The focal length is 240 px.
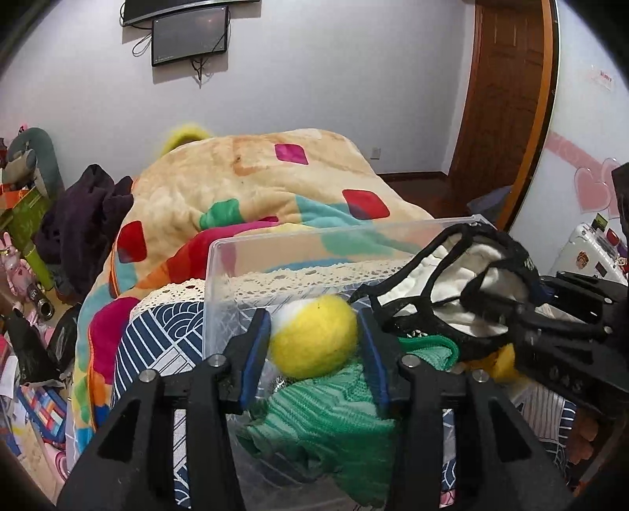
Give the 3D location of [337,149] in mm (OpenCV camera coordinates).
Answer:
(68, -316, 674)

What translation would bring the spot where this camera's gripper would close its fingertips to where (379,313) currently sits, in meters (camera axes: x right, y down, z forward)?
(0.038, 0.000, 0.007)

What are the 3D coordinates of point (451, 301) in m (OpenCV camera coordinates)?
(0.085, 0.029, 0.132)

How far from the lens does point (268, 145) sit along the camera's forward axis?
23.69 inches

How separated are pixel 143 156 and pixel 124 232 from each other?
963mm

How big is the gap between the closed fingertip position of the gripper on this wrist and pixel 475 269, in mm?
110

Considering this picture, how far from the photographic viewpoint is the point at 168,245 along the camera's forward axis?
425 mm

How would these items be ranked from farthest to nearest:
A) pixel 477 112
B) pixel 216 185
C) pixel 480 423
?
pixel 477 112 → pixel 216 185 → pixel 480 423

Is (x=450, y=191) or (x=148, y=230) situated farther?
(x=450, y=191)

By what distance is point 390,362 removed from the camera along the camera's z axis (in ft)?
0.252

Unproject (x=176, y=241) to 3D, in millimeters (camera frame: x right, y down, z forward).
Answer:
(-278, -26, 431)

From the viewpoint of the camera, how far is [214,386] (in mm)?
63

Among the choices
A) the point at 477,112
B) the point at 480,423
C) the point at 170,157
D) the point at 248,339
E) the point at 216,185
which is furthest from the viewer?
the point at 477,112

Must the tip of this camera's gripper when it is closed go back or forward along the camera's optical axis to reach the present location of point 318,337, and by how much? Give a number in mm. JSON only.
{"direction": "back", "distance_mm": 32}

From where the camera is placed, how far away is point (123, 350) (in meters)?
0.152

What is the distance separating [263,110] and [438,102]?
55.03 inches

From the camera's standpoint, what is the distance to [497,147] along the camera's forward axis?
1340 mm

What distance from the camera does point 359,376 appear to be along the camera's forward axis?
94 millimetres

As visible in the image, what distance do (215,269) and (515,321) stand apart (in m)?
0.175

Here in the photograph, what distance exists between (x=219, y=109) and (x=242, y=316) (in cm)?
128.1

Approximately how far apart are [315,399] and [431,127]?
2.148 metres

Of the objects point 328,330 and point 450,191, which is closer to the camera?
point 328,330

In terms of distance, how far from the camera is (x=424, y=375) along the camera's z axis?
0.067m

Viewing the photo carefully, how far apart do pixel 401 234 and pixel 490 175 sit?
6.469ft

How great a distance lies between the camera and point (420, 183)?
190.2cm

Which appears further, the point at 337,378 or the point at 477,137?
the point at 477,137

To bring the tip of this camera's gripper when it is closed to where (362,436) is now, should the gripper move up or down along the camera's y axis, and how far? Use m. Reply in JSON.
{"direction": "down", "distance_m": 0.032}
